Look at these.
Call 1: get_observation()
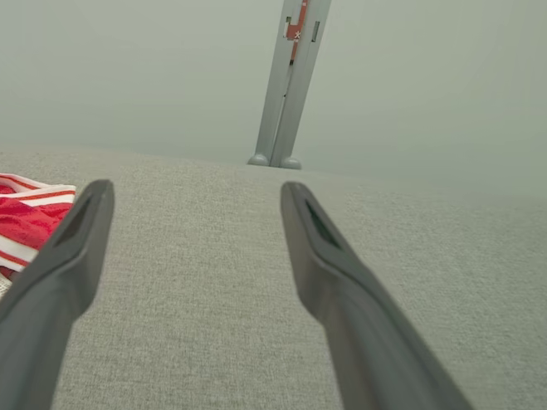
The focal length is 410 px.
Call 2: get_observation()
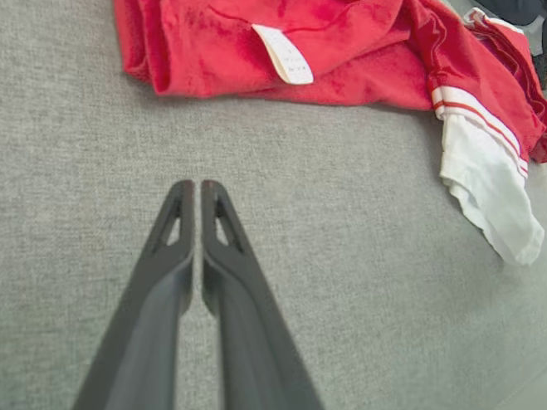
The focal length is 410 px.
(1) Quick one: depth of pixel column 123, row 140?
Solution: ~13.7 cm
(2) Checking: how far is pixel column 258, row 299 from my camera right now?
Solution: ~7.3 cm
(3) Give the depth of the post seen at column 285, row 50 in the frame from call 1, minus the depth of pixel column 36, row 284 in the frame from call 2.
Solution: 60.0 cm
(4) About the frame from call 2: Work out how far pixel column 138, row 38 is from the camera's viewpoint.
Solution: ~14.5 cm
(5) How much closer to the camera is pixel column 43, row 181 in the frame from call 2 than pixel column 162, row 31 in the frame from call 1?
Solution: 53.3 cm
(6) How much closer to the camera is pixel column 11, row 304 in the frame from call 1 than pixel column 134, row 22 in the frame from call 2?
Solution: 8.2 cm
